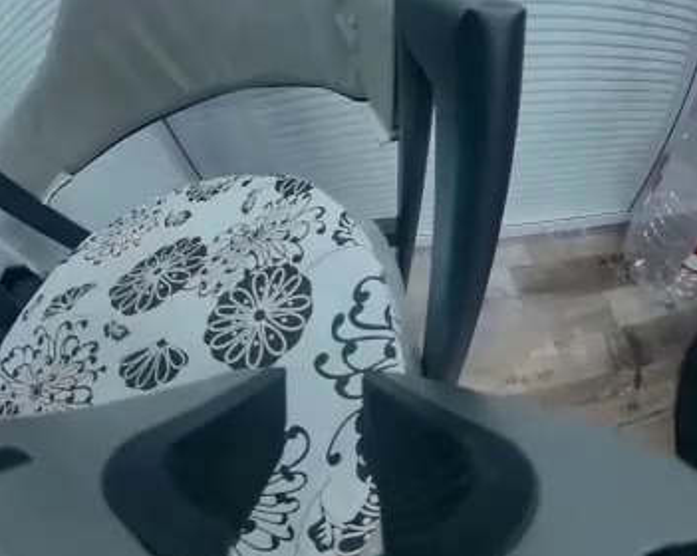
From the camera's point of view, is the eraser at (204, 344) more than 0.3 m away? no eraser visible
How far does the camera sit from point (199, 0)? around 0.222 m
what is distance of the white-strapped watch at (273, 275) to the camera no white-strapped watch visible
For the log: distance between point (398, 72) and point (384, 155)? around 0.411 m
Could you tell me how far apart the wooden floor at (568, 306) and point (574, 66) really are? around 0.483 m
